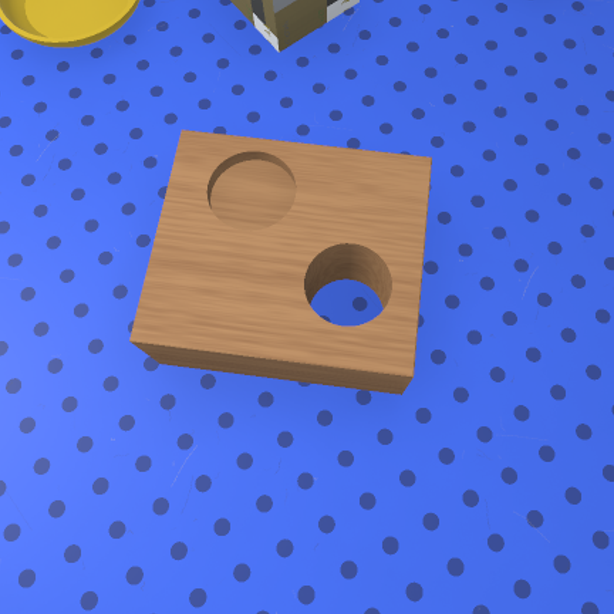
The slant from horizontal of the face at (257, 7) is 90°.
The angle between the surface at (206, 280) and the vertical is 90°.
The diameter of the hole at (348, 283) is 0.04 m.
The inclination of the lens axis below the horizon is 73°.
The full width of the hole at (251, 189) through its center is 0.04 m.
